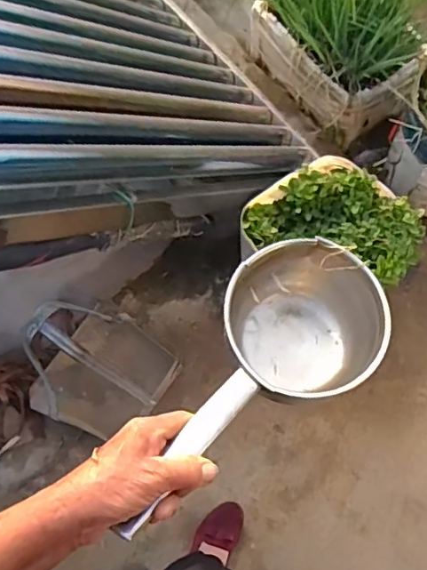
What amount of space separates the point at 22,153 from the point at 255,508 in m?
0.860

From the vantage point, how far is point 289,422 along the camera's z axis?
4.076ft

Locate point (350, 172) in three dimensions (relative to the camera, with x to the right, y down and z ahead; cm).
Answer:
(27.8, -22.6, 110.8)

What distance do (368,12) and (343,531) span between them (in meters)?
1.186

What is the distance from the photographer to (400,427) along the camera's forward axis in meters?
1.219

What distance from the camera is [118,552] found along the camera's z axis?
1157 millimetres

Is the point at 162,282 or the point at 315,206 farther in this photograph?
the point at 162,282

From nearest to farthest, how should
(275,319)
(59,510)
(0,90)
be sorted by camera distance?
1. (59,510)
2. (275,319)
3. (0,90)

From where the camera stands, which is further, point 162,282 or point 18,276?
point 162,282

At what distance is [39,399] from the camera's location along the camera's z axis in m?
1.269

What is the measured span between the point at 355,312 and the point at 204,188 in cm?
71.2

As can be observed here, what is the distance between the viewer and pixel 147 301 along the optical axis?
1351 millimetres

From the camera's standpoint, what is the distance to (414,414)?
4.009 ft

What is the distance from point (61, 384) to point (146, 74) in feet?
2.396

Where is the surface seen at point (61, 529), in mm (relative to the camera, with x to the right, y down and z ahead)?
(-102, 166, 373)

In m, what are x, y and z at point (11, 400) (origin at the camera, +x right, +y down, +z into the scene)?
(-0.457, 0.265, 1.271)

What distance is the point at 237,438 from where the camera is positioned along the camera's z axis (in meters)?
1.228

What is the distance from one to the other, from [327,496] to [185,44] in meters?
1.180

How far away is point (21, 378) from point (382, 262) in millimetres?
833

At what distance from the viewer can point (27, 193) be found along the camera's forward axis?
2.606 ft

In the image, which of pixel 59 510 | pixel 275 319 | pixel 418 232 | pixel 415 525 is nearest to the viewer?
pixel 59 510

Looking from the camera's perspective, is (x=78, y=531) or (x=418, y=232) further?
(x=418, y=232)

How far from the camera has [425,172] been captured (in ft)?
4.369
